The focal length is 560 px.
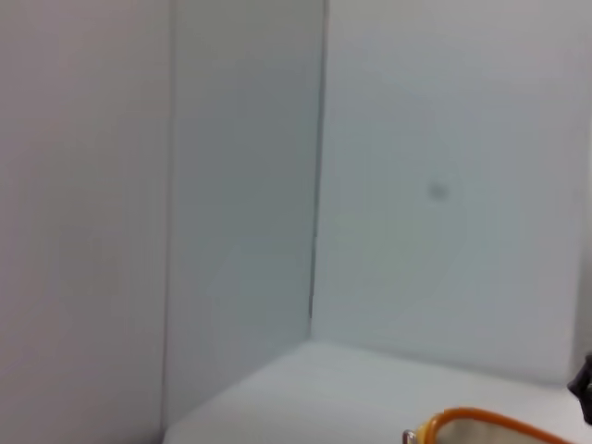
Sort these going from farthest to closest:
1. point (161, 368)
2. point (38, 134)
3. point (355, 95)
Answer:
point (355, 95) > point (161, 368) > point (38, 134)

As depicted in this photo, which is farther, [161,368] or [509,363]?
[509,363]

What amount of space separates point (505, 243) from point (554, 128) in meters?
0.179

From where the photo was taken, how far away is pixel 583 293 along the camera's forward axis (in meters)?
0.808

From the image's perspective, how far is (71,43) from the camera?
1.608 ft

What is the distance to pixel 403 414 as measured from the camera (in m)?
0.712

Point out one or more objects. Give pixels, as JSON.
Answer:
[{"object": "bag", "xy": [490, 428]}]

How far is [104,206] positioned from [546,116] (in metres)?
0.624

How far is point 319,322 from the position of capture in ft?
3.244

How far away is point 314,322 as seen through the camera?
99.2 centimetres

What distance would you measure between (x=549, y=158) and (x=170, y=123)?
0.542 metres

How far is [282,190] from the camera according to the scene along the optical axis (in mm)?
841

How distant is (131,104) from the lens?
55.8cm

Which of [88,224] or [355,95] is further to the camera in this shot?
[355,95]

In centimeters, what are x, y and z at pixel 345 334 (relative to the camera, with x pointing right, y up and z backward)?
(9.6, -18.9, -96.8)

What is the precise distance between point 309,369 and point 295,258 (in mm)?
172

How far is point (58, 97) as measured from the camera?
483 mm

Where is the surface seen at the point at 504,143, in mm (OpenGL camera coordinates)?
(317, 119, -840)
